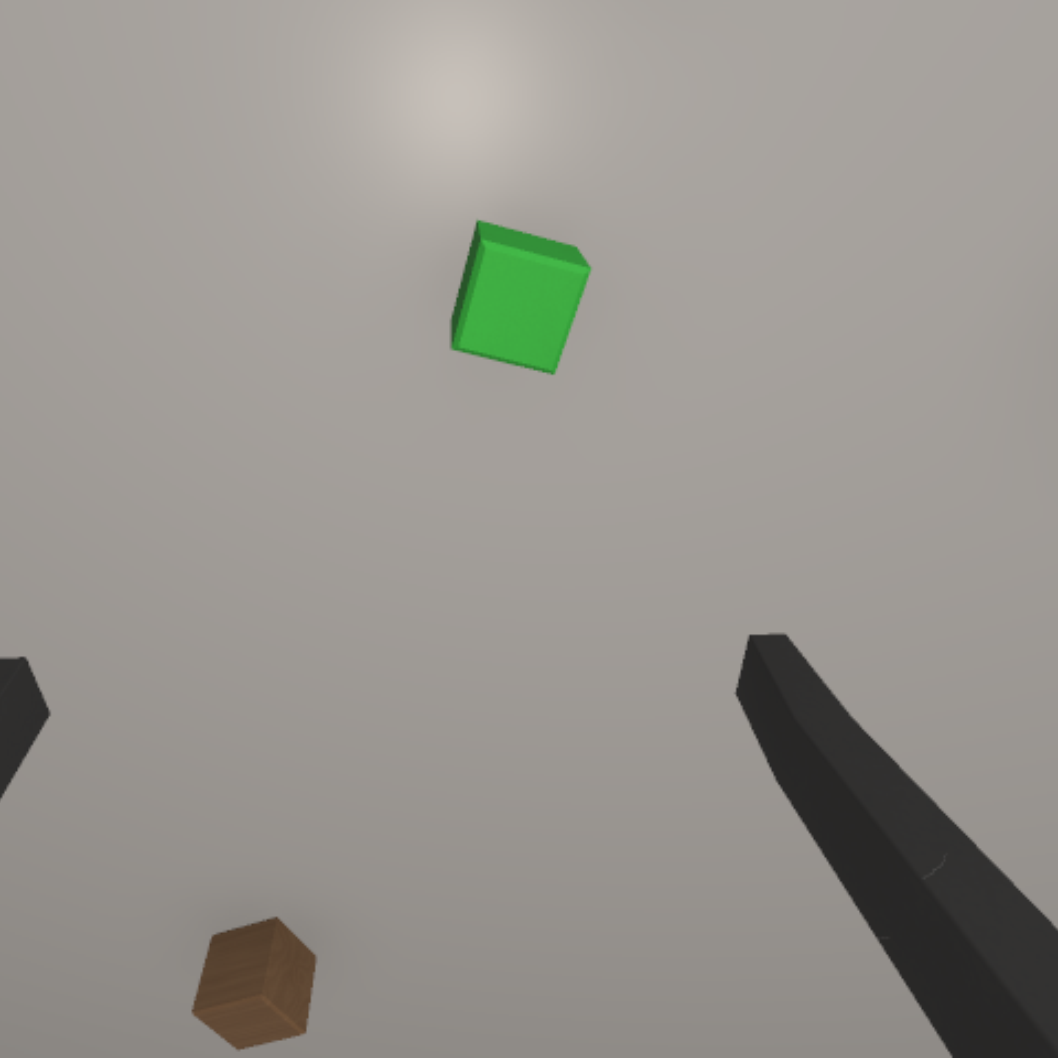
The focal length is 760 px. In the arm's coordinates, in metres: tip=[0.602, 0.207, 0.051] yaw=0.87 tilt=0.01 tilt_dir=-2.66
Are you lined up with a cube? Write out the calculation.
Cube: at (519, 298)
Spot straight below the gripper: (412, 404)
Error right in the image ≈ 0.025 m
Error up in the image ≈ 0.033 m
Image right, in the arm's axes = (cos(yaw), sin(yaw)) = (cos(0.87), sin(0.87)) = (0.645, 0.764)
Image up, in the arm's axes = (-sin(yaw), cos(yaw)) = (-0.764, 0.645)
Move = error right · image right + error up · image up = 0.025 · (0.645, 0.764) + 0.033 · (-0.764, 0.645) = (-0.009, 0.040) m
New position = tip + move = (0.602, 0.207) + (-0.009, 0.040) = (0.593, 0.247) m
Length of the move = √((-0.009)² + 0.040²) = 0.041 m
Lined up (within 0.02 m)? 0.041 ≥ 0.02, so no
